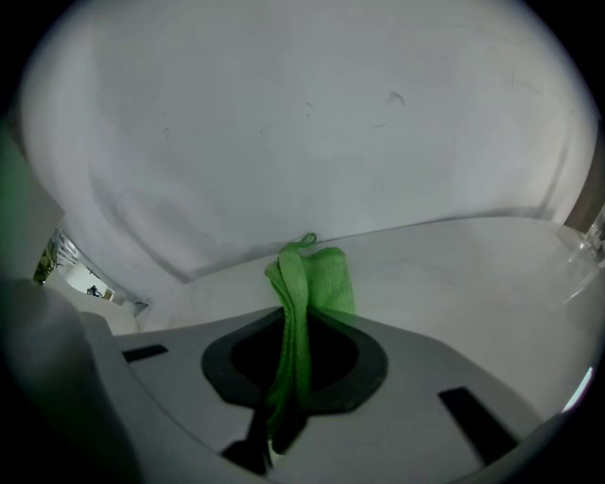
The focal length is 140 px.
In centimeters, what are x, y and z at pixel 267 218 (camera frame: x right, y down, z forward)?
(-3.3, -2.0, 14.3)

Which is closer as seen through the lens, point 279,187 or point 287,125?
point 287,125

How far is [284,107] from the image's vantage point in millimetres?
74

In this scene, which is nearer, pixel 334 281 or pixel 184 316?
pixel 334 281

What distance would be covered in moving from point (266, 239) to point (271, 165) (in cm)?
8.6

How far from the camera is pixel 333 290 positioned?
0.375 ft

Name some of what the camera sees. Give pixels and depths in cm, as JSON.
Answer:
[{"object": "green cloth", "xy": [305, 283], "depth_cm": 10.9}]

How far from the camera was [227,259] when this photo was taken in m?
0.204

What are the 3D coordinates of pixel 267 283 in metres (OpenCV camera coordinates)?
(-0.034, 0.048, 0.147)

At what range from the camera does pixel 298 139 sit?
0.089 metres

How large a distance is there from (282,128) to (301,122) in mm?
14

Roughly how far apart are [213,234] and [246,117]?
14.2cm

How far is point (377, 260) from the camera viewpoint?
120 mm

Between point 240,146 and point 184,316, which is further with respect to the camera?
point 184,316

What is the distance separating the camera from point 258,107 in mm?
74

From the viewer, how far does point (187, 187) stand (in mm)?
122

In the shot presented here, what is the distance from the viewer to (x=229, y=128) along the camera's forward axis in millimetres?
84

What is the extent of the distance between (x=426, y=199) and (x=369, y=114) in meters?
0.095
